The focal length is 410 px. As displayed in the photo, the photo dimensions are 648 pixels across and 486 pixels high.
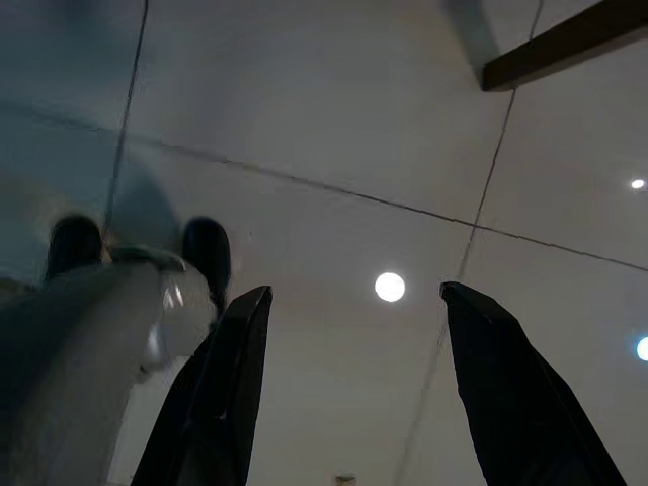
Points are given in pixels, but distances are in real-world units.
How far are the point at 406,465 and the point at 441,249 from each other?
1.322 feet

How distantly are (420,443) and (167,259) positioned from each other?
614mm

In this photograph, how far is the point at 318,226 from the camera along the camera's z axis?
0.668 metres

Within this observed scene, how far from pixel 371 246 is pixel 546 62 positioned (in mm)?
352

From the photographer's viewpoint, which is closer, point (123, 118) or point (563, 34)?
point (563, 34)

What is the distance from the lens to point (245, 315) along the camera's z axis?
0.090 metres

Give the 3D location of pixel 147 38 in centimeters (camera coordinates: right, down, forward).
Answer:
(-26.0, -28.7, 60.2)

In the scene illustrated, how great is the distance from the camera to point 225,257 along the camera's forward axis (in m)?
0.642

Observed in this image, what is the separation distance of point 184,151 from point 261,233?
17.1cm

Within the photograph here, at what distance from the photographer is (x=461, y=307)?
10.1 cm

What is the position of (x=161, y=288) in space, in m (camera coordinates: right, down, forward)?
(-0.124, 0.040, 0.312)

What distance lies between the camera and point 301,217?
662 millimetres

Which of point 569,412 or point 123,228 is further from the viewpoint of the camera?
point 123,228

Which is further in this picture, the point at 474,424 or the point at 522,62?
the point at 522,62

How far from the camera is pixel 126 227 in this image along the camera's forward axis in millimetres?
631

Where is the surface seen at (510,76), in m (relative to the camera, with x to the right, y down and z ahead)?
(0.266, -0.227, 0.590)

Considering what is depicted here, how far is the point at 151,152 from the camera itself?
2.029 ft

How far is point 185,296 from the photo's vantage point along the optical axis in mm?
348

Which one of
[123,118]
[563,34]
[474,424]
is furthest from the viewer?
[123,118]

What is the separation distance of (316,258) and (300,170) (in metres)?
0.144

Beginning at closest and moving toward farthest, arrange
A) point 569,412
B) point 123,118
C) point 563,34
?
point 569,412
point 563,34
point 123,118

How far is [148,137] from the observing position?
2.017 ft

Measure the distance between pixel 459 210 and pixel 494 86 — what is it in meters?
0.200
